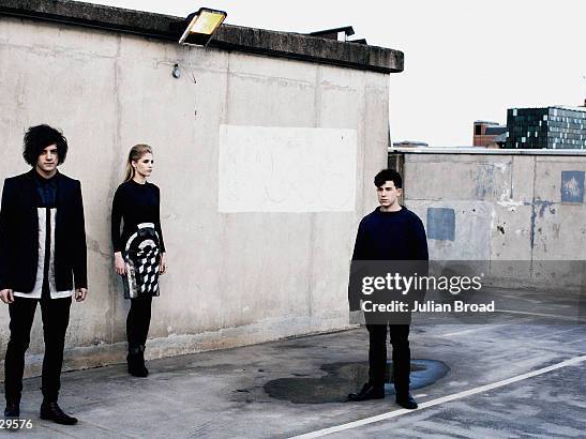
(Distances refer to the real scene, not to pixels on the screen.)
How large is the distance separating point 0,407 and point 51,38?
3.11 metres

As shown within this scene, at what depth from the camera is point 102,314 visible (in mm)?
7917

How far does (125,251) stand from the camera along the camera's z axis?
753 cm

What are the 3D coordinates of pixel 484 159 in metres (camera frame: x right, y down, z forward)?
(3.30, -1.04, 14.92)

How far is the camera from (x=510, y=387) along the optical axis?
7.36m

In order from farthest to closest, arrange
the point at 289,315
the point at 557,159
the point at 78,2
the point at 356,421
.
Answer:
the point at 557,159, the point at 289,315, the point at 78,2, the point at 356,421

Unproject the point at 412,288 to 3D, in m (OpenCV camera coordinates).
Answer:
(0.94, 0.54, 6.76)

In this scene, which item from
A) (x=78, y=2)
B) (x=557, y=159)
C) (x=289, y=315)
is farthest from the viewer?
(x=557, y=159)

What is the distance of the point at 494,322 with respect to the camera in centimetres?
1086

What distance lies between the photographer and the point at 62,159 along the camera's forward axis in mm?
6058

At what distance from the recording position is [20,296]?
589 centimetres

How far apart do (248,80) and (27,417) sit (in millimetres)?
4352

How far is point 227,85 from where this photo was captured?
890cm

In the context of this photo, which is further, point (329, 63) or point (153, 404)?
point (329, 63)

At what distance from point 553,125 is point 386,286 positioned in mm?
53651

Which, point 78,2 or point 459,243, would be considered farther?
point 459,243

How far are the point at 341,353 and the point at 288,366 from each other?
0.85 metres

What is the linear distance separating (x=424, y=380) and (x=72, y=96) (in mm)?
3966

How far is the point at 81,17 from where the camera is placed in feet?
24.6

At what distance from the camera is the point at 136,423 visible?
20.0ft

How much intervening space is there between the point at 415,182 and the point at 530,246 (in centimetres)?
233

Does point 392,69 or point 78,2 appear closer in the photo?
point 78,2

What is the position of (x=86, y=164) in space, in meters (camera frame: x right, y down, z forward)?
(-1.84, -0.49, 7.71)
